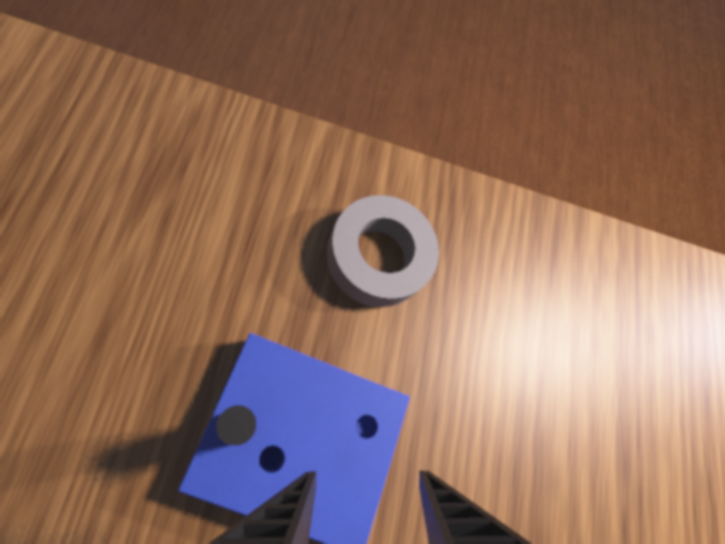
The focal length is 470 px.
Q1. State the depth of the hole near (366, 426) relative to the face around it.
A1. Approximately 8 millimeters

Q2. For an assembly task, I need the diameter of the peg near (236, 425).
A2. Approximately 14 millimeters

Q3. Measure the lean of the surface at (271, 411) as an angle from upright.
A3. Approximately 90°

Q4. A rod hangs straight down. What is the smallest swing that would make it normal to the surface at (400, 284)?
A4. Approximately 0°

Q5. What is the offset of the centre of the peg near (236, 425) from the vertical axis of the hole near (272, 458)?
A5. Approximately 21 millimeters

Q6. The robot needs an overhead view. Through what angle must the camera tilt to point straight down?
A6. Approximately 23°

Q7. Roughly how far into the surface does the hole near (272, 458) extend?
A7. Approximately 16 millimeters

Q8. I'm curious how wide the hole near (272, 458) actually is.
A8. Approximately 11 millimeters

